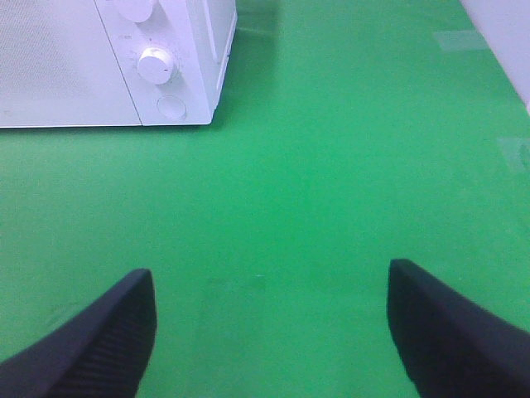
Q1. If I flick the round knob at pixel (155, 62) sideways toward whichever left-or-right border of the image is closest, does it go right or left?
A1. left

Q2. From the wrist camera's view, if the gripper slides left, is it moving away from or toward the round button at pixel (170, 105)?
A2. toward

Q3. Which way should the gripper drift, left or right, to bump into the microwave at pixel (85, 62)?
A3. left

